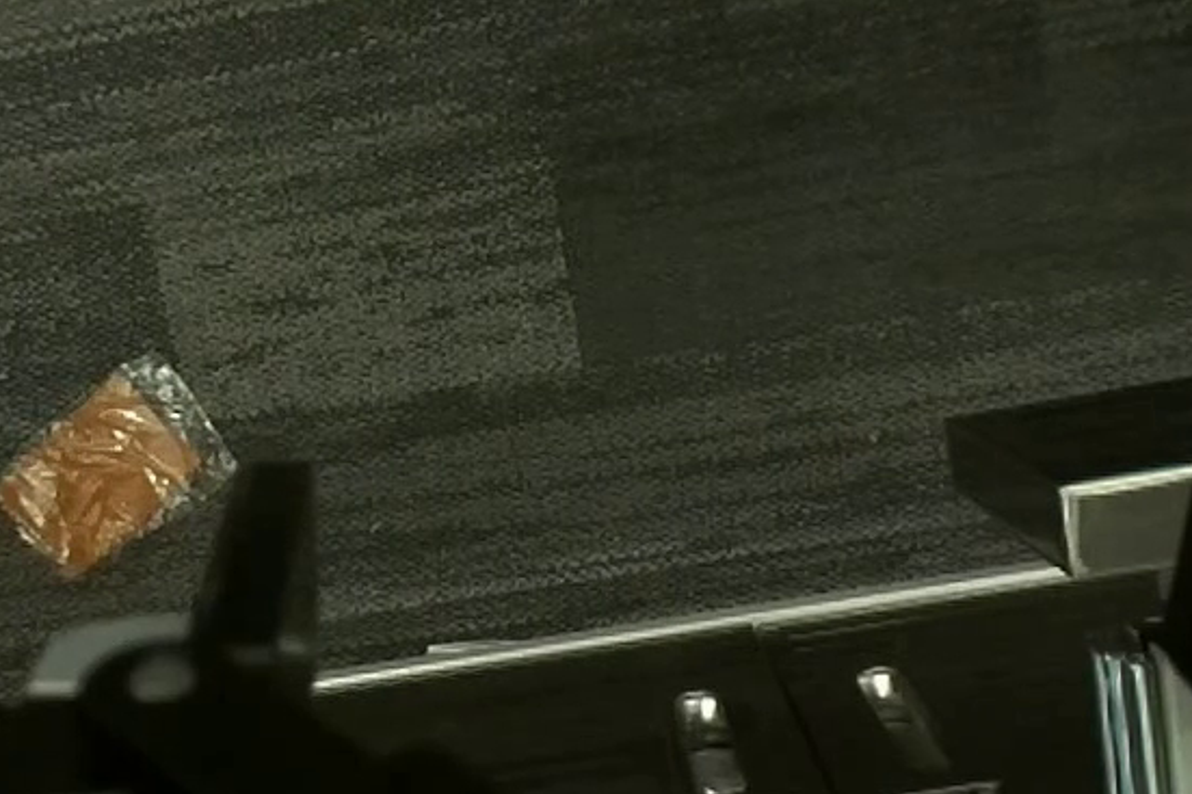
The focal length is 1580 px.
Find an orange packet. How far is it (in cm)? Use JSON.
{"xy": [102, 474], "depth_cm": 124.6}
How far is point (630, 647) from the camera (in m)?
1.150
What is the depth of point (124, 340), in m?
1.228
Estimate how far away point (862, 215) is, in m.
1.169
